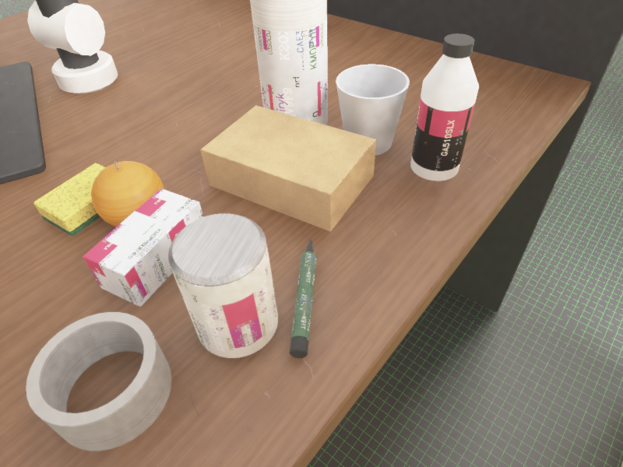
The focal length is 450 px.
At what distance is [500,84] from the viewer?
71.5 centimetres

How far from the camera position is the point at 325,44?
540 mm

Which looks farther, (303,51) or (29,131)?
(29,131)

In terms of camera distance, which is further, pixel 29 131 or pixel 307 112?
pixel 29 131

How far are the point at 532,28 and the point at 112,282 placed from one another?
720 mm

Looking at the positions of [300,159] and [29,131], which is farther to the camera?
[29,131]

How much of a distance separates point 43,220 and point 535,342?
41.53 inches

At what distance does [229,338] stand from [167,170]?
302 mm

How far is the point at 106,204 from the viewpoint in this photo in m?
0.467

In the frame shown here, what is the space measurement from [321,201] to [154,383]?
0.773 feet

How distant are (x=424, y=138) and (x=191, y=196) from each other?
0.287m

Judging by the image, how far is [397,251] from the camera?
18.67 inches

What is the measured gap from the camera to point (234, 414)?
1.178 ft

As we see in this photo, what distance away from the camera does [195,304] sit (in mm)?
340

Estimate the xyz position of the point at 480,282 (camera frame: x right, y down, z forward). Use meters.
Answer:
(0.420, 0.121, 1.124)

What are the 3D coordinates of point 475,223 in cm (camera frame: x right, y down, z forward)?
(18.2, -1.1, 49.9)

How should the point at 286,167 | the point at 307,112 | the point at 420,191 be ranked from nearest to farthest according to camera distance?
the point at 286,167, the point at 420,191, the point at 307,112

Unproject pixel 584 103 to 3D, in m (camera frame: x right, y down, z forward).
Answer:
(0.445, -0.211, 0.735)

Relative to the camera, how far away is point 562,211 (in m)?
1.398

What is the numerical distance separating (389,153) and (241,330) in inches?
13.32

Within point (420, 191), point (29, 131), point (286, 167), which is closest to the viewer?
point (286, 167)

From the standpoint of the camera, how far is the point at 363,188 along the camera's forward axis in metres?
0.546

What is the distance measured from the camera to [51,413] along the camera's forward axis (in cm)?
31.5
